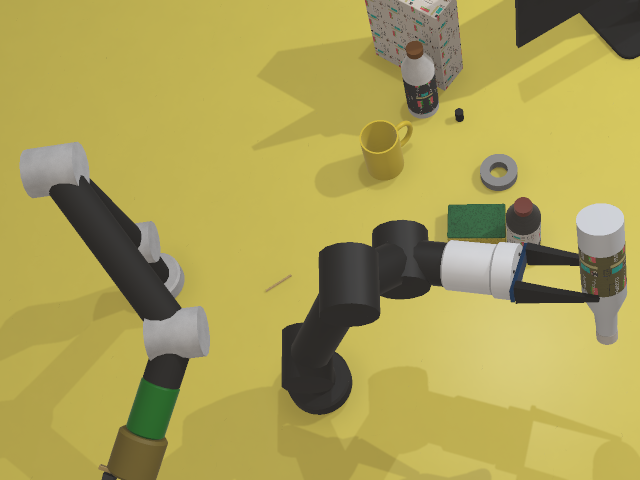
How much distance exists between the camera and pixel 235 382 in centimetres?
188.5

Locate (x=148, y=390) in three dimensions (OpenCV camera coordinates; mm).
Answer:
(-232, 204, 1496)

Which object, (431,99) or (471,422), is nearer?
(471,422)

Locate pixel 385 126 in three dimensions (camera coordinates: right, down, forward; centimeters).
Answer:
(11.7, -20.2, 196.6)

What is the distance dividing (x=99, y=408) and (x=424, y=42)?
2.823 feet

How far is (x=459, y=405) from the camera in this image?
1801 millimetres

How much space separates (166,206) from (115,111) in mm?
254

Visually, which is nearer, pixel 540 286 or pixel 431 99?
pixel 540 286

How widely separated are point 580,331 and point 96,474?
2.761 ft

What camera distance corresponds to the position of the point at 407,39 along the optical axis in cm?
200.4

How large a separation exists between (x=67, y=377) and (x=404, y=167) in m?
0.71

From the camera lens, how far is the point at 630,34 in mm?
2046

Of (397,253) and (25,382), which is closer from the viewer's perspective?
(397,253)

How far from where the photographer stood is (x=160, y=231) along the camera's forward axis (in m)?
2.04

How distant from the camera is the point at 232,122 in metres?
2.12

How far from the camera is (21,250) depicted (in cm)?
207.7

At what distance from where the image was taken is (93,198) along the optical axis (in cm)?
151.7

